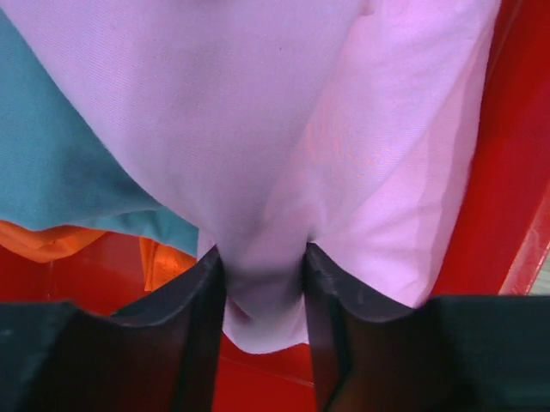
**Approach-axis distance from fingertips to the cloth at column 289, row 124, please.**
1.1 centimetres

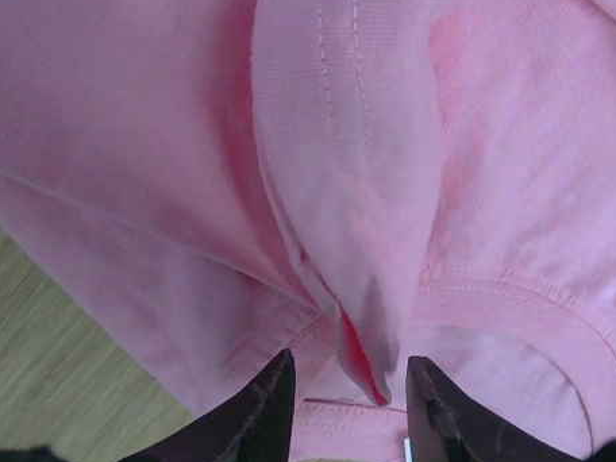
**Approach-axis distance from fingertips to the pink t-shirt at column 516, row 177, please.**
4.5 centimetres

